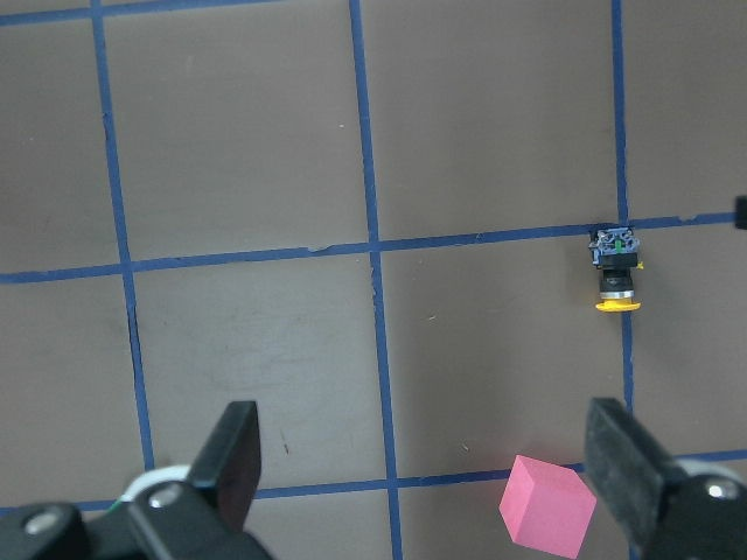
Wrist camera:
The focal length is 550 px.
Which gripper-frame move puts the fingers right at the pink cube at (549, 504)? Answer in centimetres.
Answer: right: 12.7, down: 22.1, forward: 28.1
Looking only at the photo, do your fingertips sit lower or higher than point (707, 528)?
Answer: higher
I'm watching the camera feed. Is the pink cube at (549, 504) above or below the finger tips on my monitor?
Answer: below
